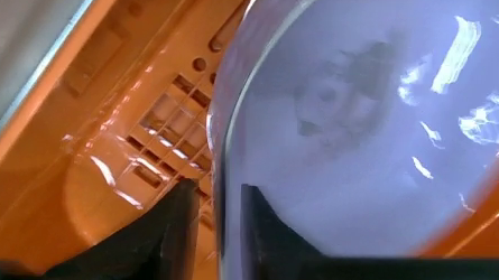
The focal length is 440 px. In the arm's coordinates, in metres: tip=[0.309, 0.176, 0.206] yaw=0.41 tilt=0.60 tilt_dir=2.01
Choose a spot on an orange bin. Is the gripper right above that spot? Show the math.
Orange bin: pixel (108, 129)
Spot straight below the gripper: (232, 97)
Error right in the image ~ -0.092 m
Error up in the image ~ -0.024 m
Image right, in the arm's axes = (cos(yaw), sin(yaw)) = (cos(0.41), sin(0.41)) = (0.917, 0.399)
Image up, in the arm's axes = (-sin(yaw), cos(yaw)) = (-0.399, 0.917)
Move = error right * image right + error up * image up = -0.092 * (0.917, 0.399) + (-0.024) * (-0.399, 0.917) = (-0.075, -0.059) m
New position = tip + move = (0.309, 0.176) + (-0.075, -0.059) = (0.234, 0.117) m
Distance to move = sqrt((-0.075)**2 + (-0.059)**2) = 0.095 m
Lined up (within 0.02 m)? 0.095 >= 0.02, so no
